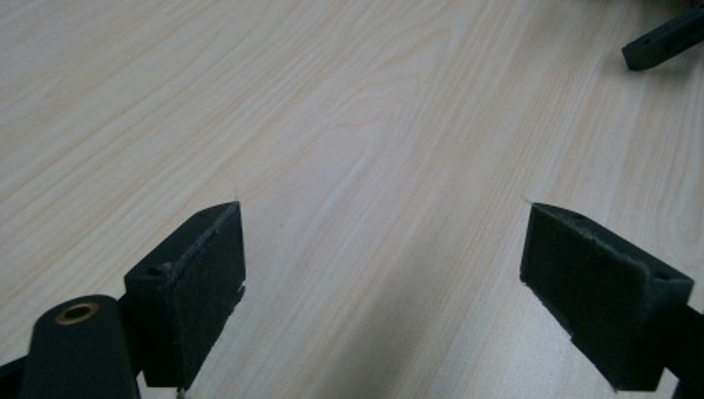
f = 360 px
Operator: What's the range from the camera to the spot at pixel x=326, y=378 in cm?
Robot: Approximately 14.2 centimeters.
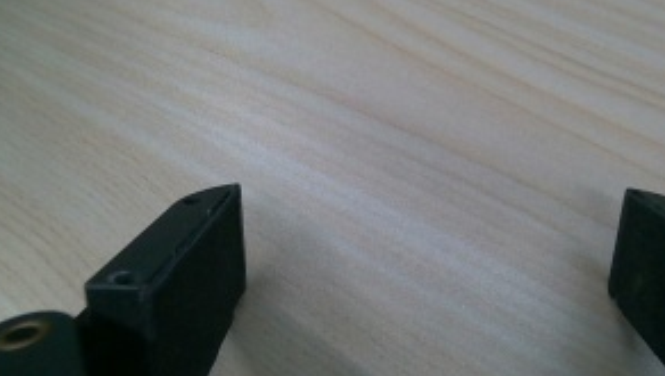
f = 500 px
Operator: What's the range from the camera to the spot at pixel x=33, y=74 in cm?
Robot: Approximately 13.9 centimeters.
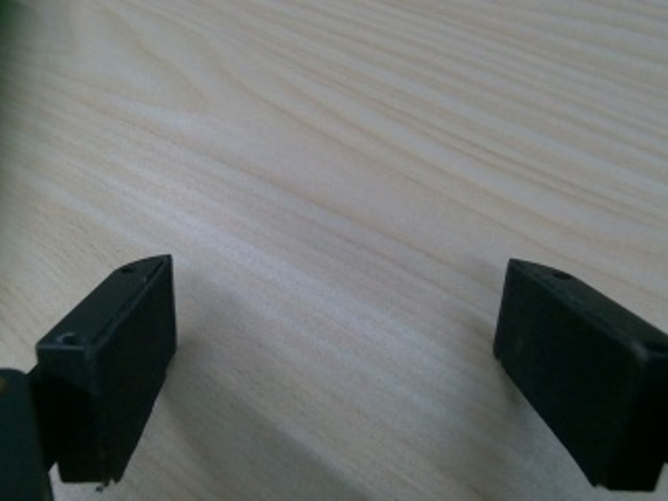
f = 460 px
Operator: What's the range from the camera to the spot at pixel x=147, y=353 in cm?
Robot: Approximately 7.1 centimeters.
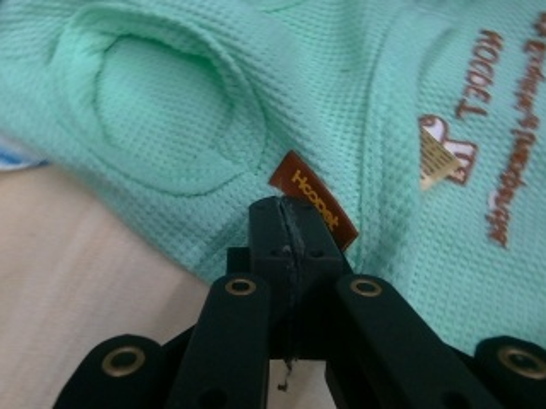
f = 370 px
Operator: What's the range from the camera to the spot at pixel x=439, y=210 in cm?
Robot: Approximately 11.7 centimeters.
